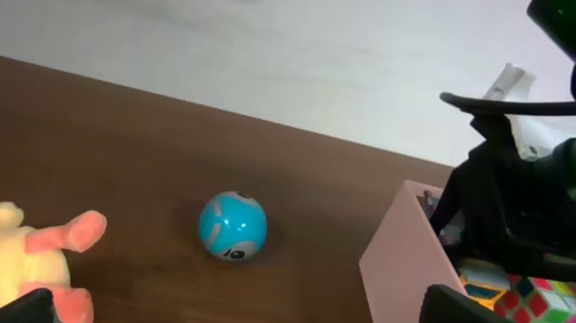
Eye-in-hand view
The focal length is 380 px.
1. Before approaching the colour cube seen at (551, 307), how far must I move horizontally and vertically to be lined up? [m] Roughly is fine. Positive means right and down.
[0.25, 0.16]
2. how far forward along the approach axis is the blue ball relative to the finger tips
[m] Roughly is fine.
0.19
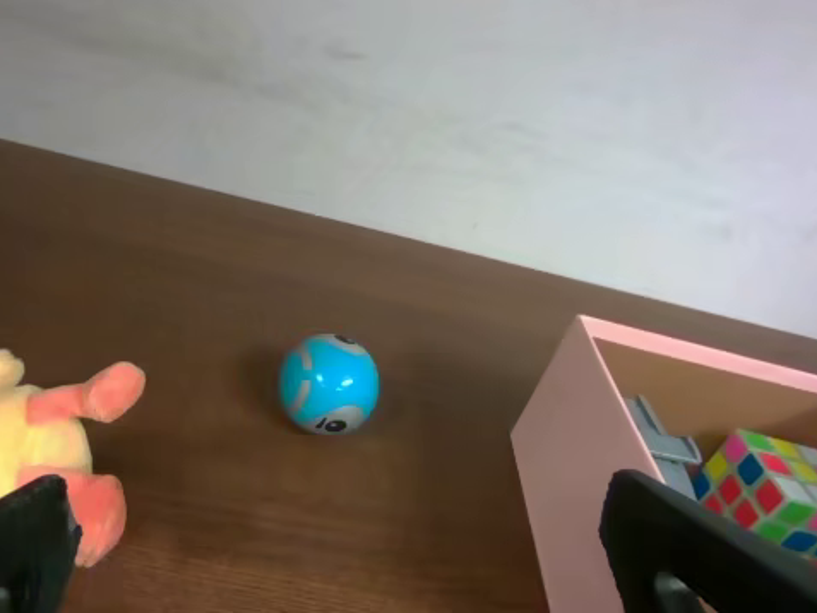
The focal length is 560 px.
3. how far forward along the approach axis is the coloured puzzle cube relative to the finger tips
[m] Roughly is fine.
0.17
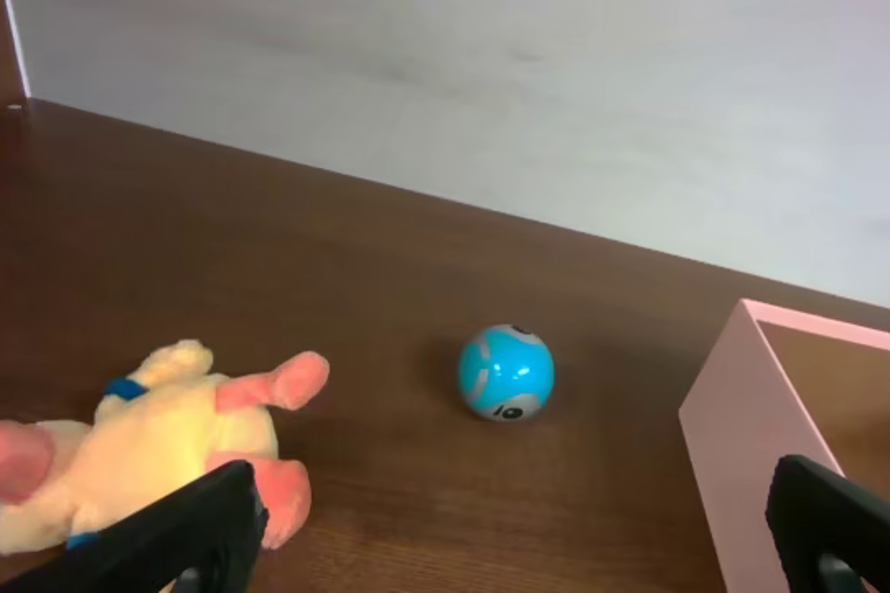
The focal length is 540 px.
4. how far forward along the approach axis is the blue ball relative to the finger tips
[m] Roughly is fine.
0.19
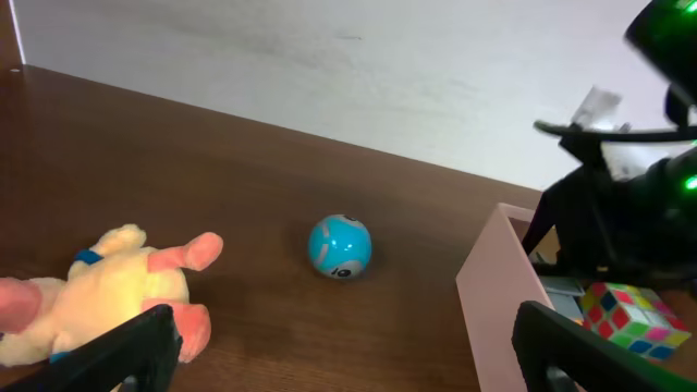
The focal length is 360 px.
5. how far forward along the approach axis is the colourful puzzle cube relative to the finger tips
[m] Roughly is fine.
0.16
